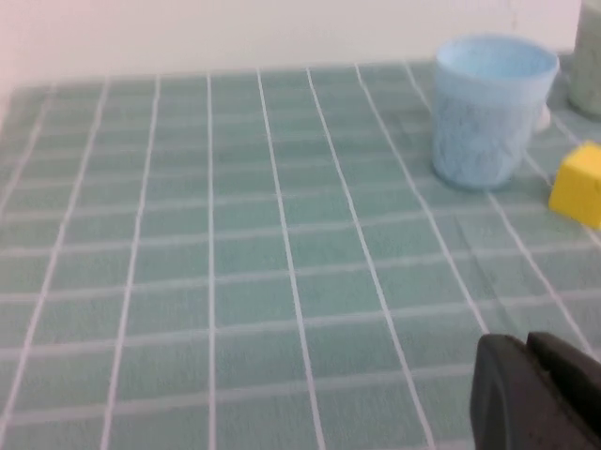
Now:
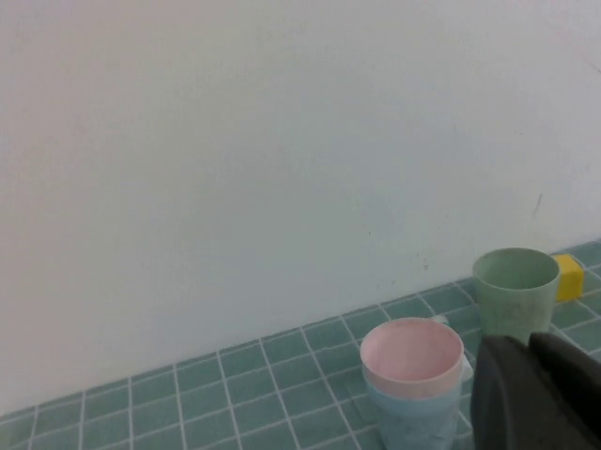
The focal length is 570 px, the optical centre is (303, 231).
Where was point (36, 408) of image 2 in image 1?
[53, 81]
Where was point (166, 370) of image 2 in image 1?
[199, 74]
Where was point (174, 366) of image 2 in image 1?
[208, 72]
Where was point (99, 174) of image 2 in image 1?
out of view
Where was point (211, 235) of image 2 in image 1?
out of view
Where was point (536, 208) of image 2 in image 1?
out of view
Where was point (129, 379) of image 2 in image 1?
[157, 75]
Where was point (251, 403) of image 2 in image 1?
[288, 115]
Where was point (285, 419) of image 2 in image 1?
[325, 133]
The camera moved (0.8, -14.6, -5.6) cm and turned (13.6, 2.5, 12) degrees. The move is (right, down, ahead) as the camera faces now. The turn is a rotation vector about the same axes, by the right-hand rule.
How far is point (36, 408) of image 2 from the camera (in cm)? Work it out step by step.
Same point in image 1: (53, 81)
Lens distortion: small
Without the rotation = (53, 81) rotated by (-13.6, -2.5, -12) degrees = (17, 274)
Shift in y = 274 - 408 = -134 px
Pixels from centre = 274 - 231 = 43 px
Depth = (focal length * move down - pixels from centre * move ahead) / shift = (570 * (-14.6) - 43 * (-5.6)) / (-134) = (-8322 - (-240.8)) / (-134) = -8081.2 / (-134) = 60.3 cm
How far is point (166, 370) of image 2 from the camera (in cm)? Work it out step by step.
Same point in image 1: (199, 74)
Lens distortion: small
Without the rotation = (199, 74) rotated by (-13.6, -2.5, -12) degrees = (161, 238)
Shift in y = 238 - 370 = -132 px
Pixels from centre = 238 - 231 = 7 px
Depth = (focal length * move down - pixels from centre * move ahead) / shift = (570 * (-14.6) - 7 * (-5.6)) / (-132) = (-8322 - (-39.2)) / (-132) = -8282.8 / (-132) = 62.7 cm
